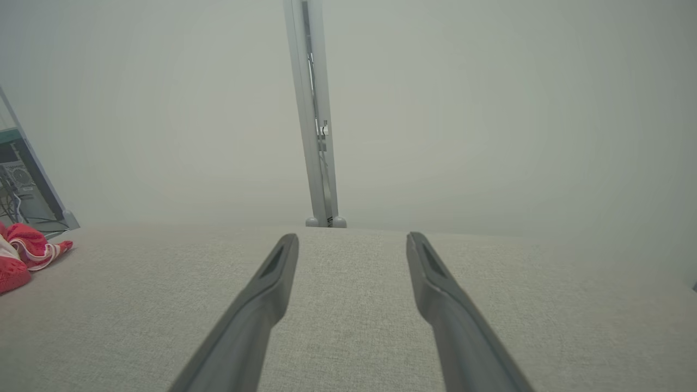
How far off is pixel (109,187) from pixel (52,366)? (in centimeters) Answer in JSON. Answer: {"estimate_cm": 83.7}
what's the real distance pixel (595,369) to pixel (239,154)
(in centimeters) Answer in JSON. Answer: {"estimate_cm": 77.1}
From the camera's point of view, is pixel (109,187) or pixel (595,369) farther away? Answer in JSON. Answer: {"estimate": "pixel (109,187)"}
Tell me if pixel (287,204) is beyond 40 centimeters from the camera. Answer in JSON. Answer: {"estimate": true}
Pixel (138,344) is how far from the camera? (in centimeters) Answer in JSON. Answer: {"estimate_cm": 25.4}
